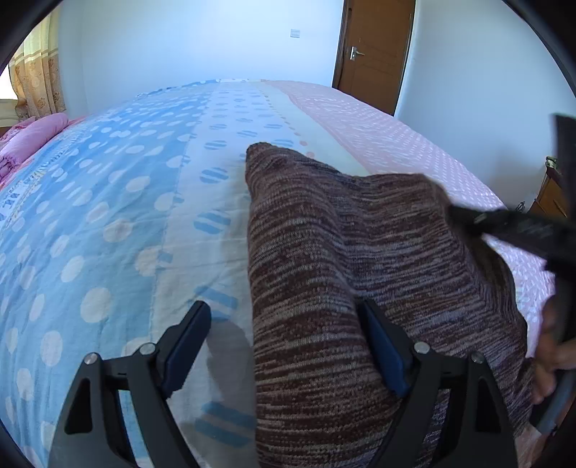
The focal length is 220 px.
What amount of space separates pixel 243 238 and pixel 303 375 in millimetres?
111

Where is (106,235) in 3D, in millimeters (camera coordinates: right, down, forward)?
(-154, -8, 149)

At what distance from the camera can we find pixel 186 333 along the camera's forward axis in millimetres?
78

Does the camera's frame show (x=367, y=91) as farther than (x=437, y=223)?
Yes

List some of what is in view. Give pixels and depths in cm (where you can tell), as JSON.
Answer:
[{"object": "brown door", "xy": [374, 50]}, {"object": "bed", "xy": [108, 216], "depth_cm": 16.5}, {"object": "brown knit garment", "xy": [342, 259], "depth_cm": 10.9}, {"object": "pink folded blanket", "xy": [31, 135]}, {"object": "wooden cabinet", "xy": [549, 196]}]

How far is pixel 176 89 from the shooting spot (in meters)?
0.746

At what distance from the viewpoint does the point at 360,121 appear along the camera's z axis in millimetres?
424

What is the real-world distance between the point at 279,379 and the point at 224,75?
7.090 feet

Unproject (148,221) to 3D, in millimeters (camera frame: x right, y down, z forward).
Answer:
(-113, -21, 163)

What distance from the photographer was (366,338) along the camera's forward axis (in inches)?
3.39

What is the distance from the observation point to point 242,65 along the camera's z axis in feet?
4.744

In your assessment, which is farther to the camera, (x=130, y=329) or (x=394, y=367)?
(x=130, y=329)

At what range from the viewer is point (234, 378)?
0.093 metres

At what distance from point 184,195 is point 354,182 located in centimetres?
15.0

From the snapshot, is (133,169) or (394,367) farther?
(133,169)

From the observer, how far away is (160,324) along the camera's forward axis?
109 millimetres

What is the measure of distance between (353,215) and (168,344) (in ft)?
0.414

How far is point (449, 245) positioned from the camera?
12.3 cm
